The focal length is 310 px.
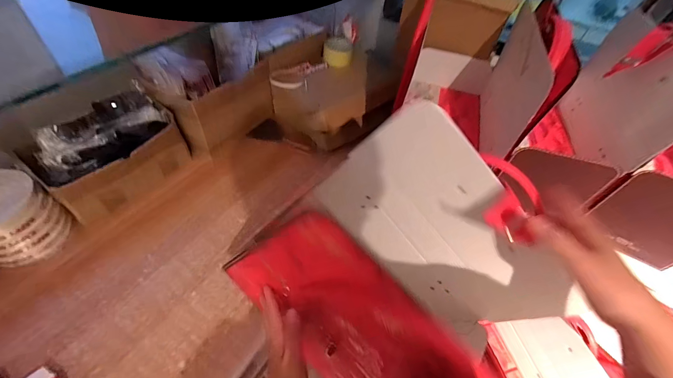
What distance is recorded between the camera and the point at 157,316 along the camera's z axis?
0.536m

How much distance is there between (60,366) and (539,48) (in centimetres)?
91.5

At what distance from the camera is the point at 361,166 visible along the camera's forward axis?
0.466m

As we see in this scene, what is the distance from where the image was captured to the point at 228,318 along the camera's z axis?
21.27 inches

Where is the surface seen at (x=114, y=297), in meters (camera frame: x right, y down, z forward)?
(-0.395, 0.193, 0.544)

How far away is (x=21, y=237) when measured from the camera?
531mm

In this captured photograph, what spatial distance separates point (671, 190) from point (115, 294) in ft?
3.422

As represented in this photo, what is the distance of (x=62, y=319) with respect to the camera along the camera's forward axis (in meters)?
0.518

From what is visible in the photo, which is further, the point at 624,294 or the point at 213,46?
the point at 213,46

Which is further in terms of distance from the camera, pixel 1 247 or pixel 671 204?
pixel 671 204

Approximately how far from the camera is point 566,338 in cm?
67.0

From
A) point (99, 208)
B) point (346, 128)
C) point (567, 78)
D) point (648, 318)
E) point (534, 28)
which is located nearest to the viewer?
point (648, 318)

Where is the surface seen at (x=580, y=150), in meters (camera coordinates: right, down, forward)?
(0.568, -0.089, 0.713)

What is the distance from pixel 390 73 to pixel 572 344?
762 mm

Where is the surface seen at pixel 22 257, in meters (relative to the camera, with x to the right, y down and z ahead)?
(-0.565, 0.124, 0.551)

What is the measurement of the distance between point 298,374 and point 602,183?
63.1cm

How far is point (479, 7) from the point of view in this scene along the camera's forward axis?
69.7 centimetres

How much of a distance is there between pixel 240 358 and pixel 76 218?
1.417 feet

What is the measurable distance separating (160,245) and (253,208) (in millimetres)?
196

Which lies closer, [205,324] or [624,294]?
[624,294]

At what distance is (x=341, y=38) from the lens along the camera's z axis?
88.4cm

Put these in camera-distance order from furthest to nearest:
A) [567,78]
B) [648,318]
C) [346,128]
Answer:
[346,128] > [567,78] > [648,318]

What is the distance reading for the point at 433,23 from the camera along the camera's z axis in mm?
768
